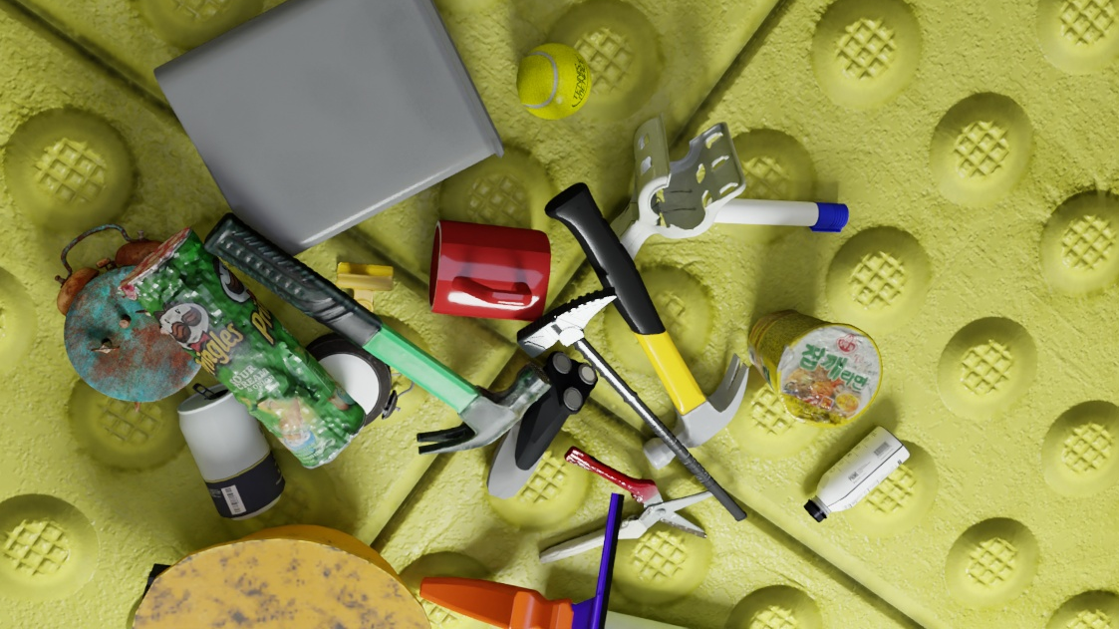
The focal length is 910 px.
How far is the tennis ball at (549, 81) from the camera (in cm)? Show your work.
Opposite edges: (554, 42), (554, 119)
Actual size parallel to the image plane ~ 6.7 cm
Size in pixels = 119 - 42 = 77 px
Distance from the camera = focal length * actual size / size in pixels = 910 * 6.7 / 77 = 79.2 cm
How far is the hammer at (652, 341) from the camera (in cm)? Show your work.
Opposite edges: (585, 184), (693, 446)
Actual size parallel to the image plane ~ 25.5 cm
Size in pixels = sqrt((693 - 585)**2 + (446 - 184)**2) = 283 px
Distance from the camera = focal length * actual size / size in pixels = 910 * 25.5 / 283 = 82.0 cm
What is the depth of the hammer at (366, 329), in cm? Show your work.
Opposite edges: (205, 241), (528, 408)
Actual size parallel to the image plane ~ 31.0 cm
Size in pixels = sqrt((528 - 205)**2 + (408 - 241)**2) = 364 px
Distance from the camera = focal length * actual size / size in pixels = 910 * 31.0 / 364 = 77.5 cm
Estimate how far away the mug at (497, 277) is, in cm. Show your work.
Opposite edges: (430, 269), (550, 269)
Actual size parallel to the image plane ~ 10.5 cm
Size in pixels = 550 - 430 = 120 px
Distance from the camera = focal length * actual size / size in pixels = 910 * 10.5 / 120 = 79.6 cm
